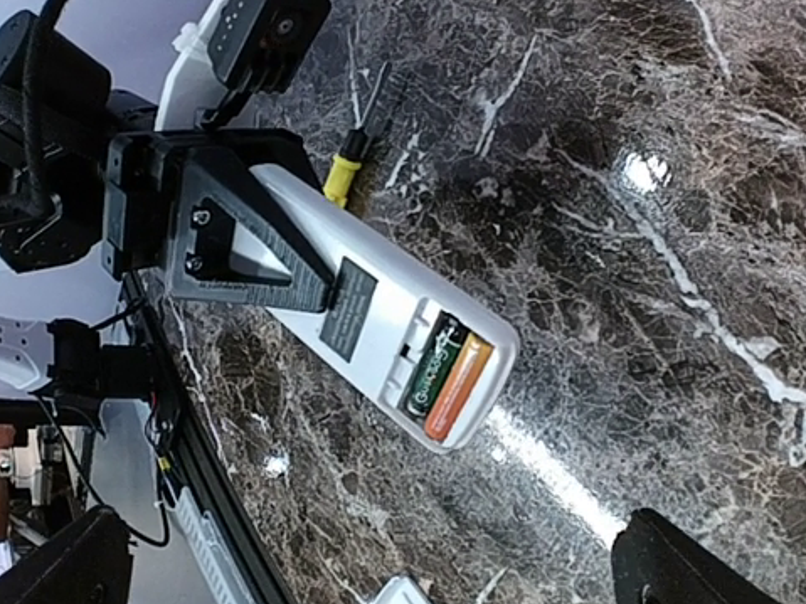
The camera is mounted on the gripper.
The side offset from the fingertips to the yellow-handled screwdriver at (x=360, y=138) works out to 9 mm left.
The side offset from the fingertips to the orange battery at (x=477, y=352) works out to 32 mm right.
The side offset from the fingertips to the black rectangular label at (x=352, y=296) works out to 8 mm left.
Only counting the approach direction, the black rectangular label at (x=352, y=296) is forward of the fingertip plane by 114 mm.
